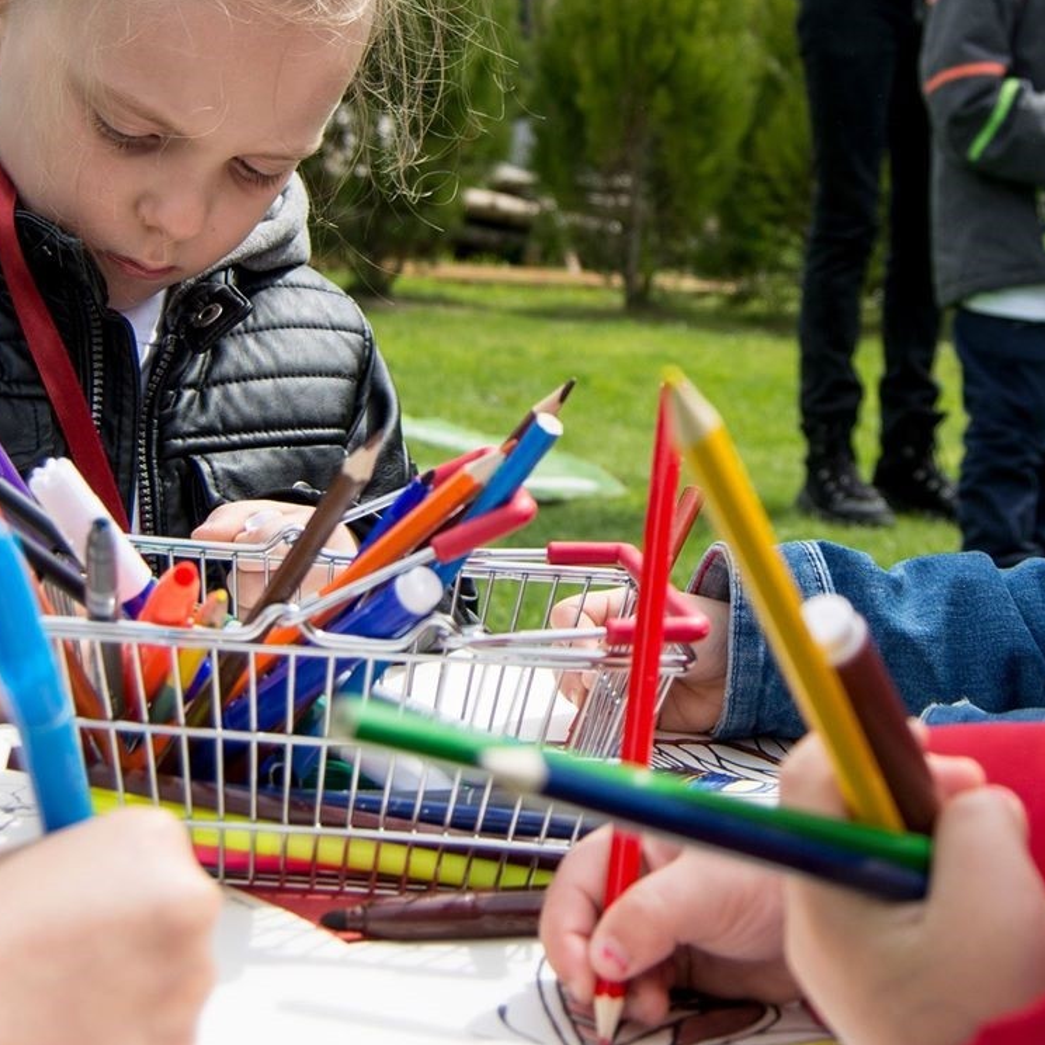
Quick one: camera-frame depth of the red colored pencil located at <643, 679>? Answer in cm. 79.4 cm, roughly.
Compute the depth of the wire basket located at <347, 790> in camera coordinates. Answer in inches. Roughly 32.2 in from the viewpoint.
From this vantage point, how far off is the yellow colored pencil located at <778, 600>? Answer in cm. The camera is 55.9 cm from the yellow colored pencil located at <778, 600>.
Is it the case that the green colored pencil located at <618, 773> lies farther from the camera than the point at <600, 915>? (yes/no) No
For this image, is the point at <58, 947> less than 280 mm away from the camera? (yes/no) No
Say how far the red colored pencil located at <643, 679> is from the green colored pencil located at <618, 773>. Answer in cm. Around 24.9 cm.
